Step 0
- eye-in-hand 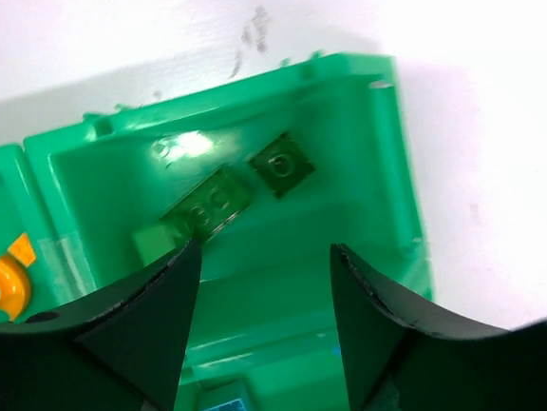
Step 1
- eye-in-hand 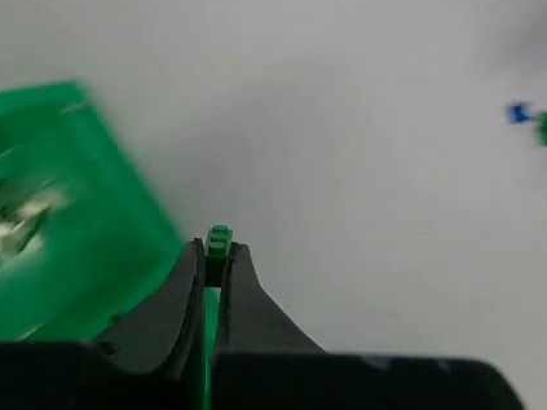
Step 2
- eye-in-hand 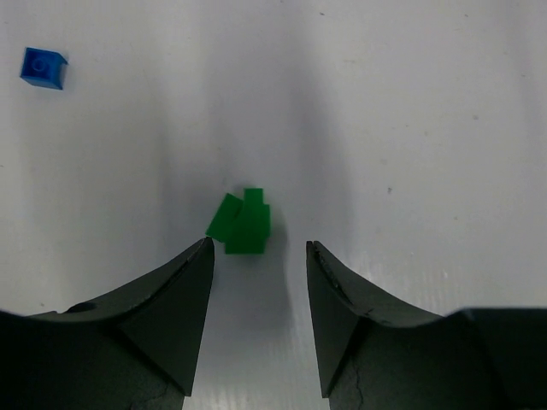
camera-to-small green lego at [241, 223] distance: 16.4 centimetres
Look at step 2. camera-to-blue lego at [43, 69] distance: 16.3 centimetres
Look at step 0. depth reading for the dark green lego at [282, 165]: 21.8 centimetres
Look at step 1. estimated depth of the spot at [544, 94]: 46.3 centimetres
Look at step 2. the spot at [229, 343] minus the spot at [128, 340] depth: 10.7 centimetres
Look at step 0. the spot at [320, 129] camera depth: 23.6 centimetres
